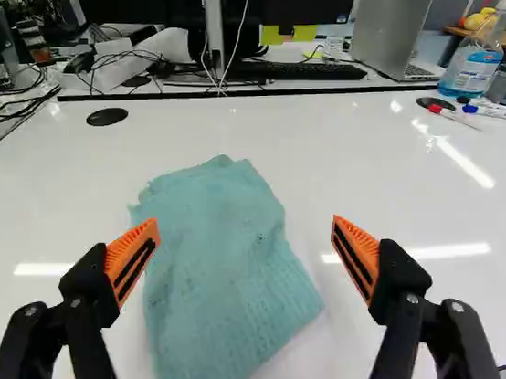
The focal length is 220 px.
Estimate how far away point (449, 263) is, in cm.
24.1
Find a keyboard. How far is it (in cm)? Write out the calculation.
Location: (242, 70)
Opposite edges: (228, 70), (363, 70)
Size in pixels = 363 − 228 = 135 px
Actual size ≈ 42.1 cm
Distance = focal length × actual size / size in pixels = 220 × 42.1 / 135 = 68.6 cm
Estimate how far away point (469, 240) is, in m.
0.263
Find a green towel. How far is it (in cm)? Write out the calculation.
Location: (230, 294)
Opposite edges: (144, 289), (294, 256)
Size in pixels = √((294 − 144)² + (289 − 256)²) = 154 px
Actual size ≈ 15.3 cm
Distance = focal length × actual size / size in pixels = 220 × 15.3 / 154 = 21.9 cm
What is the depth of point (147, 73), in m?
0.706
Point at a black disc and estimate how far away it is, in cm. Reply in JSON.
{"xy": [104, 117], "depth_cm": 50.7}
